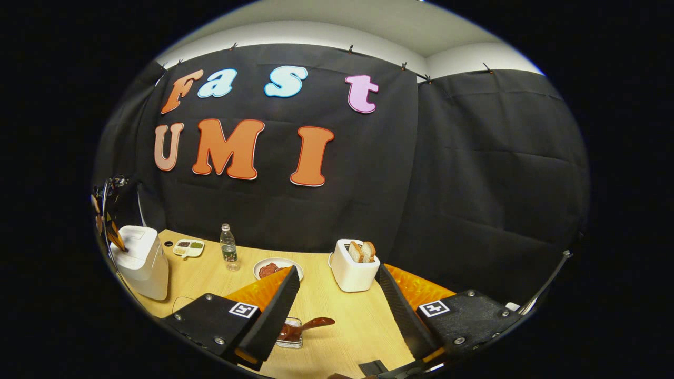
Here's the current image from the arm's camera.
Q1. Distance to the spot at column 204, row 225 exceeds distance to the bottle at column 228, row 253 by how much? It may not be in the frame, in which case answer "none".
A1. 19.3 centimeters

